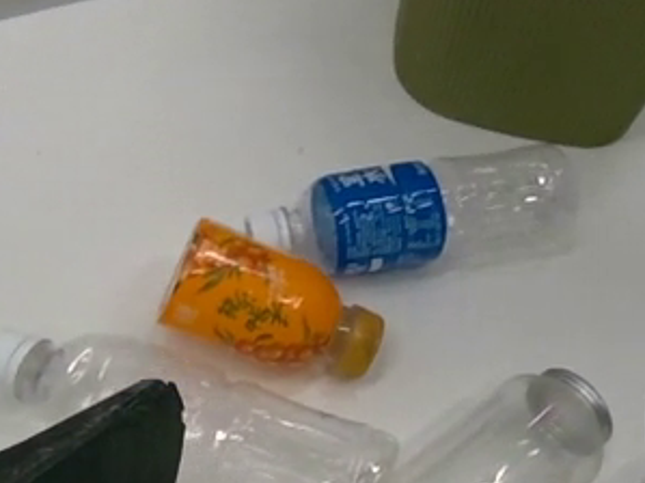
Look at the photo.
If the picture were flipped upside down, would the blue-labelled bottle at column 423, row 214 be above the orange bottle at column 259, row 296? No.
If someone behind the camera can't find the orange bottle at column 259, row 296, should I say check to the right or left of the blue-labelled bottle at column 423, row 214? Left.
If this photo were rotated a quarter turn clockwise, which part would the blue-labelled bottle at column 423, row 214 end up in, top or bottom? Bottom.
